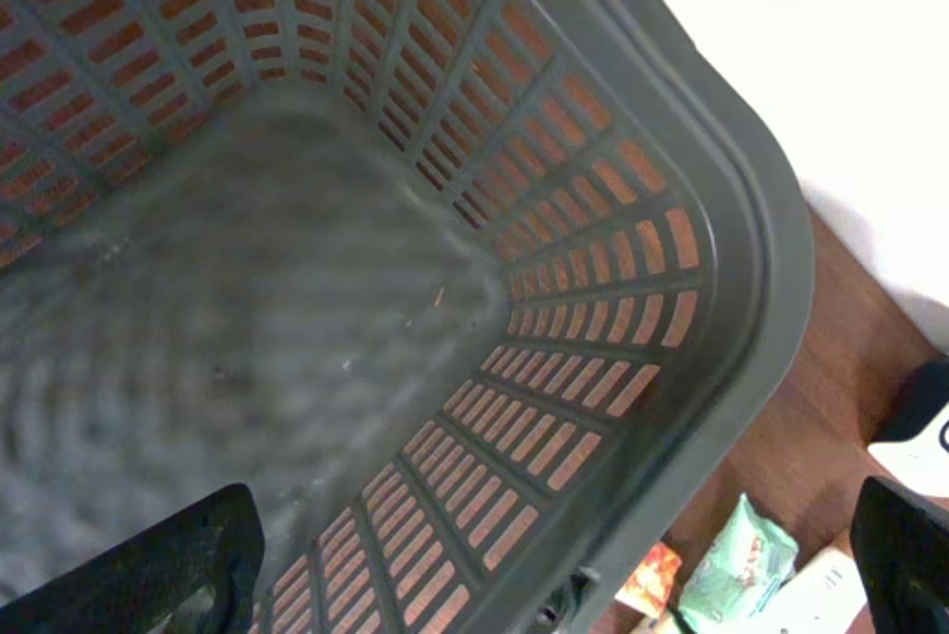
- Is the grey basket @ column 582, row 196 leftward or rightward of the gripper?
- Right.
- What is the forward (approach-axis) distance from the jaw tips to the grey basket @ column 582, row 196, in inches?
- 8.6 in.
